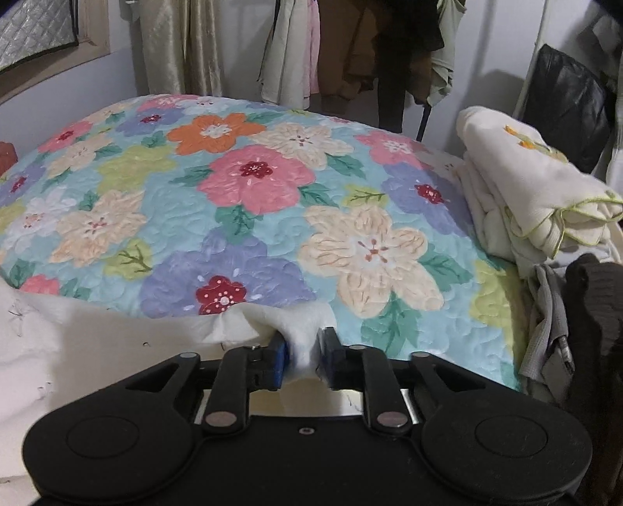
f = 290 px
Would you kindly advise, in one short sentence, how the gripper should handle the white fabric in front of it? Pinch a raised fold gently and move it slowly so it doesn't snag.
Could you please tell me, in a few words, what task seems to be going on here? Handling or arranging white fabric
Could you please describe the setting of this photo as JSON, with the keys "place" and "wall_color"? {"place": "indoor room with hanging clothes", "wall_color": "white"}
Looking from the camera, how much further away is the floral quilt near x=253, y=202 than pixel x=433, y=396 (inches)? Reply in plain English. Measured from the camera, the floral quilt near x=253, y=202 sits behind pixel x=433, y=396 by 10.7 in.
